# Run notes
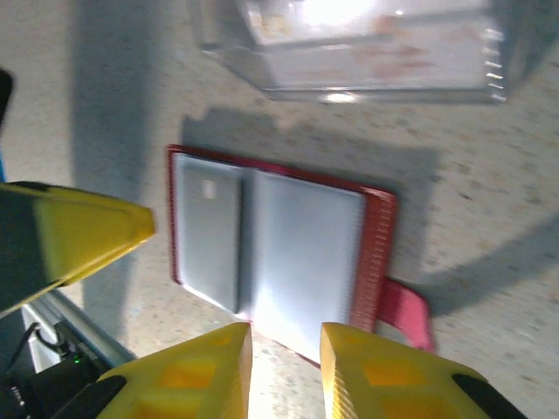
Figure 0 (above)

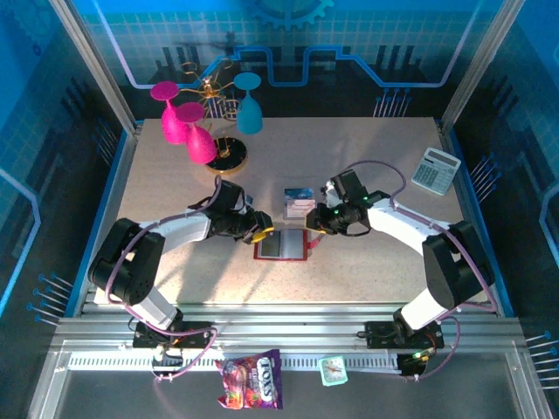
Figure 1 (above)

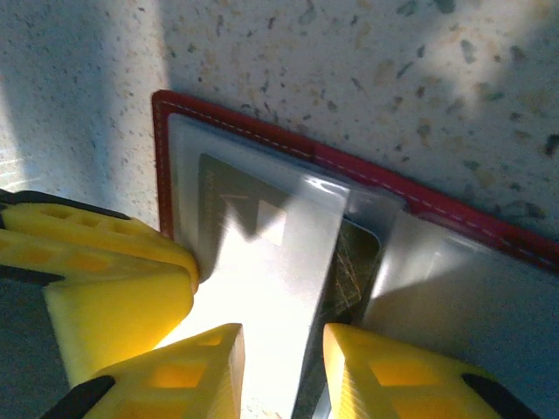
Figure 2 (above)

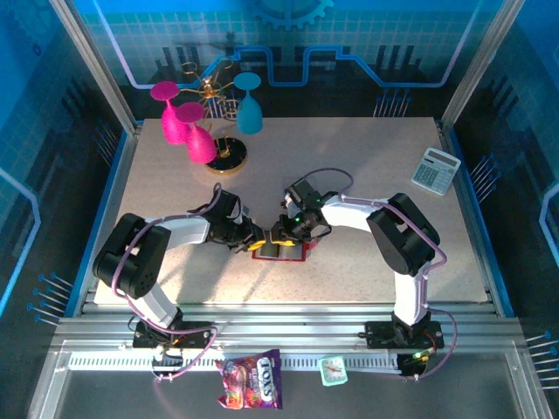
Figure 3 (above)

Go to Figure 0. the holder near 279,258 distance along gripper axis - 85 millimeters
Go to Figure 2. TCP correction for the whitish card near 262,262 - 7 millimeters left, 17 millimeters up
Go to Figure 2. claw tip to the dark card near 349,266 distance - 30 millimeters
